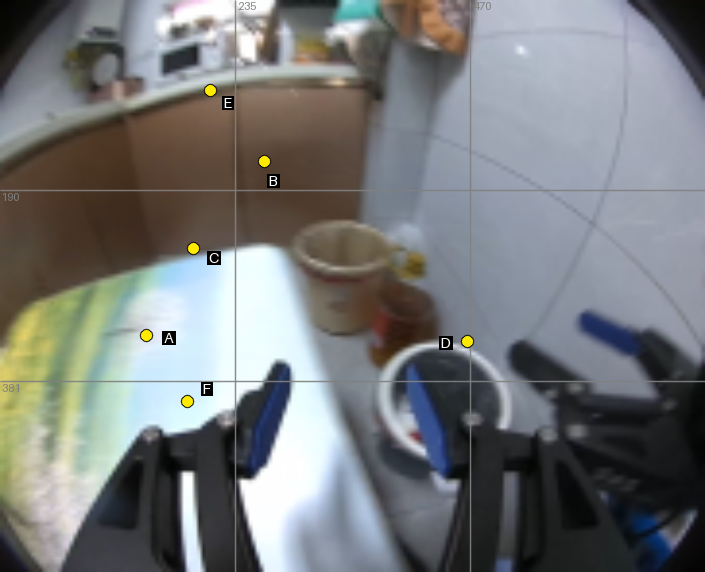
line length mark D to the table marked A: 61.9 cm
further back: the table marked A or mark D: mark D
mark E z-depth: 61.7 cm
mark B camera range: 83.3 cm
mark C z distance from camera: 100.4 cm
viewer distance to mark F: 19.5 cm
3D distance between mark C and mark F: 100.4 cm
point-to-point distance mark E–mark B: 34.4 cm
